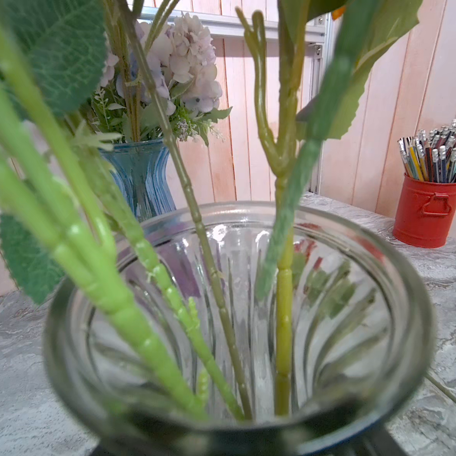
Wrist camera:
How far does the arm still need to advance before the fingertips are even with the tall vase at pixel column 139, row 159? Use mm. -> 224 millimeters
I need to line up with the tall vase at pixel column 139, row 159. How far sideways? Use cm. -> 11.4 centimeters left
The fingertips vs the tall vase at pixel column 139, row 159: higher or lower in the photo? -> lower
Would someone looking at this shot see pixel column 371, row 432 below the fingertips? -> yes
